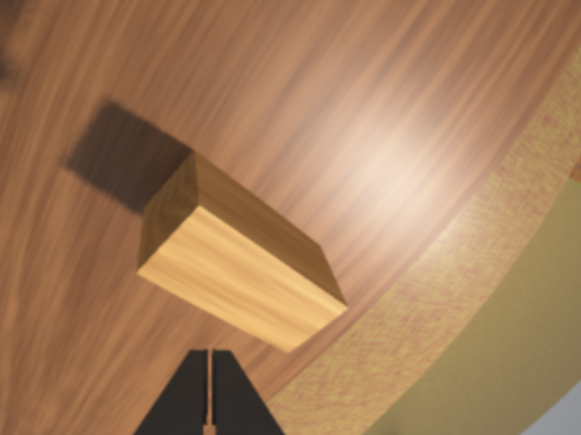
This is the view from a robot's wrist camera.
I need the actual distance from point [343, 22] to the block located at [237, 257], not the on-screen one. 5 in
I need the actual distance from point [356, 343] to point [19, 183], not the on-screen one. 11 in
I need the actual distance from point [220, 165] to point [30, 240], not the on-screen one. 5 in
I need the actual distance from point [216, 24] to point [501, 58], not the on-screen one. 6 in
In terms of distance to the camera, which is greater: point [356, 343] or the block located at [237, 257]? point [356, 343]
Of the two, point [19, 183] and point [501, 58], which is closest to the camera? point [19, 183]
